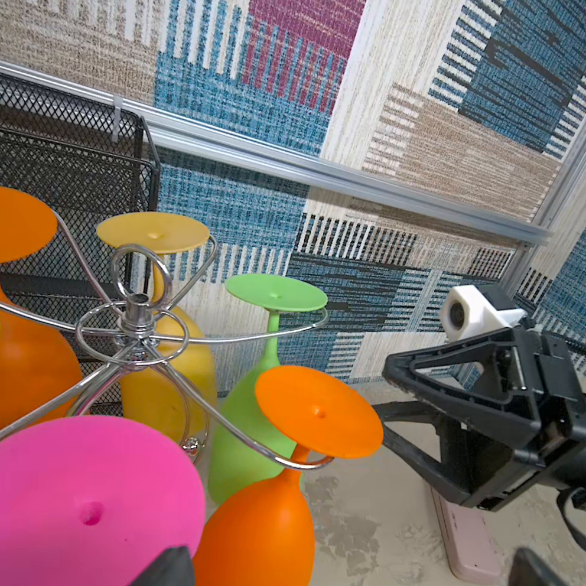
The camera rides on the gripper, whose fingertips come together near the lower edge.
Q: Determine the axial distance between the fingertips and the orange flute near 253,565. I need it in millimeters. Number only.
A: 84
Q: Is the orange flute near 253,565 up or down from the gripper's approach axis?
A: down
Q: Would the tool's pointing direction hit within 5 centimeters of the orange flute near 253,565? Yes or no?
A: no
